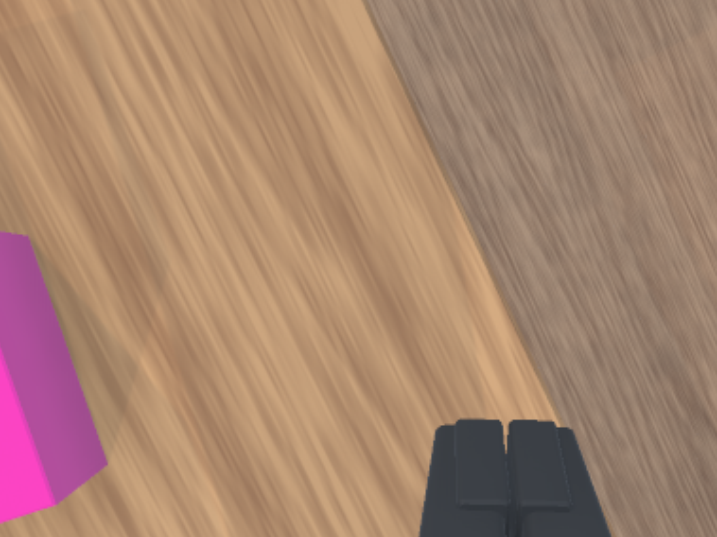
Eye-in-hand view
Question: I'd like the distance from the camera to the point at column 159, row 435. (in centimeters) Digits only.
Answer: 26.6

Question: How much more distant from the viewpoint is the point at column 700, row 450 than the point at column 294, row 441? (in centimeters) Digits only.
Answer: 75.3

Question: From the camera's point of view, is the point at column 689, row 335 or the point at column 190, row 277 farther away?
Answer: point at column 689, row 335

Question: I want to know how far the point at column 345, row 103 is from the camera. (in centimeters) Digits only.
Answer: 27.0

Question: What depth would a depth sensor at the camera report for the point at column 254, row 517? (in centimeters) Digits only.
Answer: 26.6

